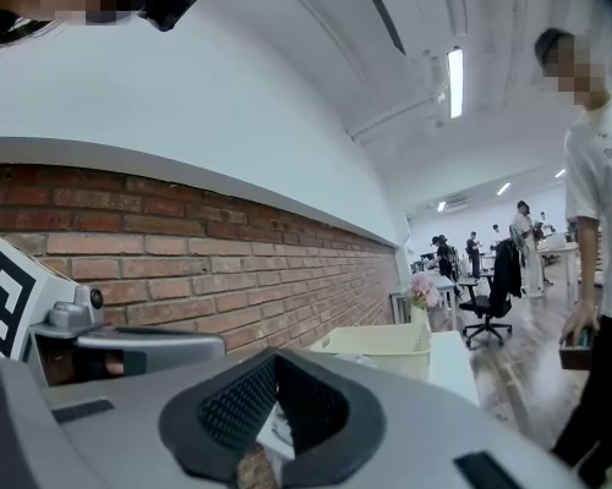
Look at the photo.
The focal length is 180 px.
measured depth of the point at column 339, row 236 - 1.33 meters.
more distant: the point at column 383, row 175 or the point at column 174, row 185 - The point at column 383, row 175.
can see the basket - Yep.
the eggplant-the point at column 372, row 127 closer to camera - No eggplant in this image.
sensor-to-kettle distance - Not visible.
